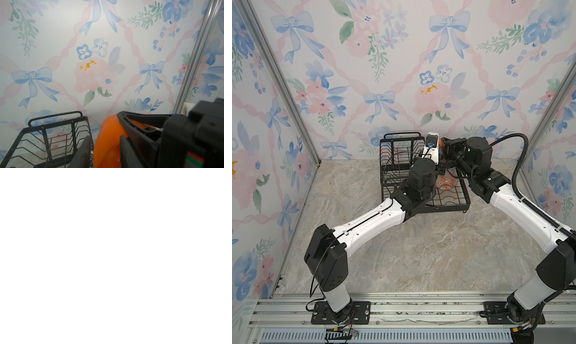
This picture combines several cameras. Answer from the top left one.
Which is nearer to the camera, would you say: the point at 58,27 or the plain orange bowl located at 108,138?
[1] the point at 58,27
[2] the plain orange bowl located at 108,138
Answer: 2
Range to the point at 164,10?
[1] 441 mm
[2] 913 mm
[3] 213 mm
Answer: 1
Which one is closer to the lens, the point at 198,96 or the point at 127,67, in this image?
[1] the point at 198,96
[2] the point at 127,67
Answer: 2
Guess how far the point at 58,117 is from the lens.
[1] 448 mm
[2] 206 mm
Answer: 1
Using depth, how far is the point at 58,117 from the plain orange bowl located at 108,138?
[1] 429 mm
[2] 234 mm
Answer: 1
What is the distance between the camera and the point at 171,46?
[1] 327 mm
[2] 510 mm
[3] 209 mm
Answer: 2
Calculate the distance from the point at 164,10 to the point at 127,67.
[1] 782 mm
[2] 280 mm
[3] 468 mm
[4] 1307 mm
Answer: 2
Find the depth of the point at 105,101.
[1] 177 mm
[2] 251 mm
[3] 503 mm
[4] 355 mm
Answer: 3
